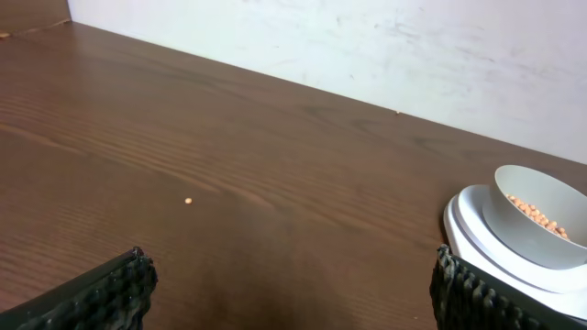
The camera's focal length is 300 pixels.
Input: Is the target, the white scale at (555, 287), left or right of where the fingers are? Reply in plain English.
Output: Measured against the claw, the white scale lies right.
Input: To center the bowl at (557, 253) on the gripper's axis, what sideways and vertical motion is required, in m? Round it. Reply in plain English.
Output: Aligning the claw with the bowl at (557, 253) in the gripper's frame takes 0.23m to the right and 0.11m down.
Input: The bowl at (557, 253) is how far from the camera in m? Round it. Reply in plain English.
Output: From where the picture was taken, the bowl is about 0.26m away.
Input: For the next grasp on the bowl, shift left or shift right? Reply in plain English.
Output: Measured against the claw, the bowl lies right.
